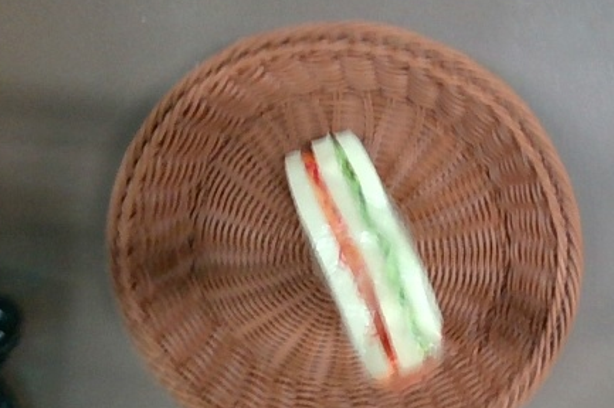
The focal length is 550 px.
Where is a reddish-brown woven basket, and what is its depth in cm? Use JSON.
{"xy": [203, 316], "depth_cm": 38.6}
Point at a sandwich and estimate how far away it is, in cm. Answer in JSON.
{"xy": [362, 252], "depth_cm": 28.8}
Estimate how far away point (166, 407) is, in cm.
42.3
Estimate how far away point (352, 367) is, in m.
0.40
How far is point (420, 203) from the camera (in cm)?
36.1
